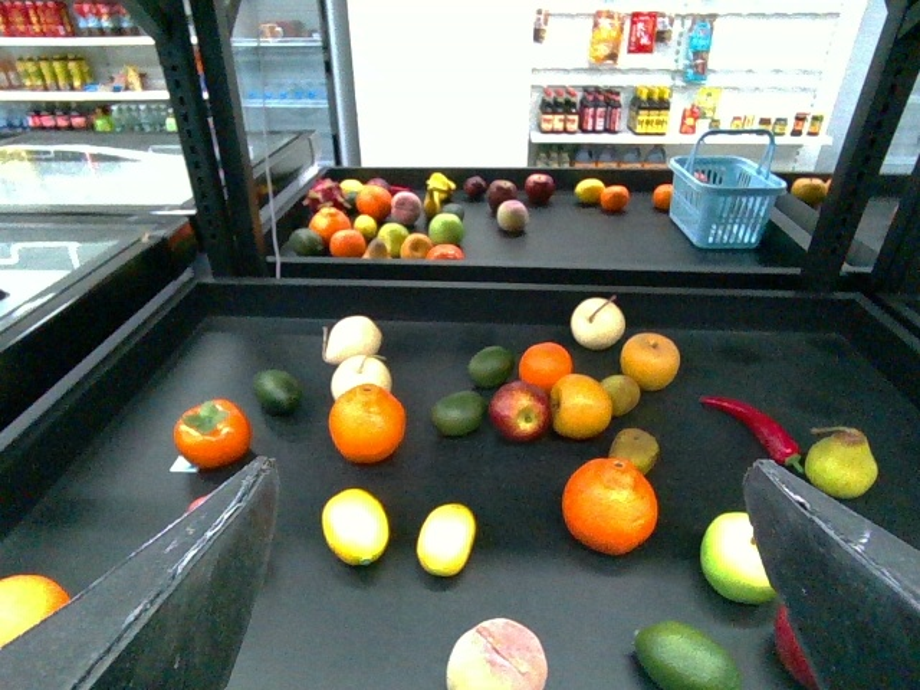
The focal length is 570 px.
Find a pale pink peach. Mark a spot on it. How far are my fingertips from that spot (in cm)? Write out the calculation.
Where the fingertips would meet: at (505, 480), depth ≈ 10.0 cm
Pale pink peach: at (496, 656), depth ≈ 46.8 cm
Forward = object depth - fingertip depth = 46.8 - 10.0 = 36.8 cm
Right of the fingertips ≈ 2.2 cm
Down from the fingertips ≈ 22.8 cm
Total distance = √(forward² + right² + down²) = √(36.8² + 2.2² + 22.8²) = 43.3 cm
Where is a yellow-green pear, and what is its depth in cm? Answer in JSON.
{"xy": [843, 462], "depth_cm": 66.4}
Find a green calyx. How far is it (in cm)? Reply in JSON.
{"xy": [210, 429], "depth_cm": 70.9}
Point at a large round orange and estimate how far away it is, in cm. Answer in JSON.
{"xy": [368, 423], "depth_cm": 71.0}
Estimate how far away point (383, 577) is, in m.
0.590
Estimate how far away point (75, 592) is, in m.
0.572
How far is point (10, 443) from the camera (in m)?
0.676
